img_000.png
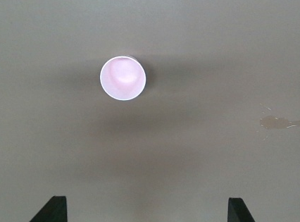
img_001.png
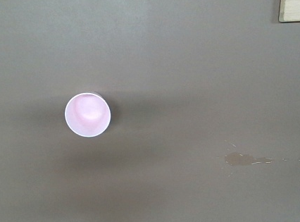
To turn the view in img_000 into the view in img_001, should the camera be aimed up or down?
up
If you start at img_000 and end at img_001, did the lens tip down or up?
up
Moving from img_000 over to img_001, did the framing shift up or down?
up
